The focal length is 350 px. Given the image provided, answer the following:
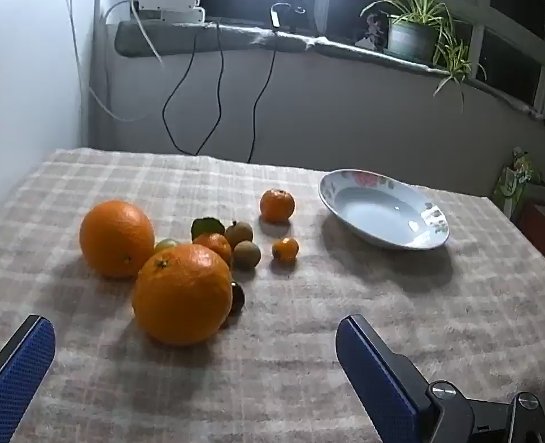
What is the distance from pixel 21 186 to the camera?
36.2cm

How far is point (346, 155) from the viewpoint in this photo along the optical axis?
0.85 meters

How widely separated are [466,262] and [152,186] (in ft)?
1.39

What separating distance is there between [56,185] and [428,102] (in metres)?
0.85

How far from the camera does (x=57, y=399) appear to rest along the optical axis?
0.554 ft

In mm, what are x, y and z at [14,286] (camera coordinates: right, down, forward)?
(-217, 58, 233)

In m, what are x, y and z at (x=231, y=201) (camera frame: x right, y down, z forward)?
(-0.050, -0.025, 0.423)

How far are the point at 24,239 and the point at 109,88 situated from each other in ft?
1.72

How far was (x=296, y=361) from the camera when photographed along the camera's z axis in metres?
0.24

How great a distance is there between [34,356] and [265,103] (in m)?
0.74

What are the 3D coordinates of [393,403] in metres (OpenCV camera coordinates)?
(0.033, 0.045, 0.076)

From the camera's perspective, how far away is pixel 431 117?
82.6 centimetres

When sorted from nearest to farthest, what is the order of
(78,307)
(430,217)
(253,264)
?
(78,307), (253,264), (430,217)

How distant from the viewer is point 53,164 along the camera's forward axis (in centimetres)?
42.0

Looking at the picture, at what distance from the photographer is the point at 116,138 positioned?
73.5 centimetres

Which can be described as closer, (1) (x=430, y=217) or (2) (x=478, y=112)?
(1) (x=430, y=217)

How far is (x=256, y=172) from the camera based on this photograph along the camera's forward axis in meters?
0.51

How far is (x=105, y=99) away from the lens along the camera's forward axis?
691 mm

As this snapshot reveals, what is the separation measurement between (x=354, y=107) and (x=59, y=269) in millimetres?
723

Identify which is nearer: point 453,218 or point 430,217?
point 430,217

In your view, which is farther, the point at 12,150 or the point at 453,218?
the point at 453,218

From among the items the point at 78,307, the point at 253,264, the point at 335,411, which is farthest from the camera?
the point at 253,264

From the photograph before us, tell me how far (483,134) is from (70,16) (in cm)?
107.3
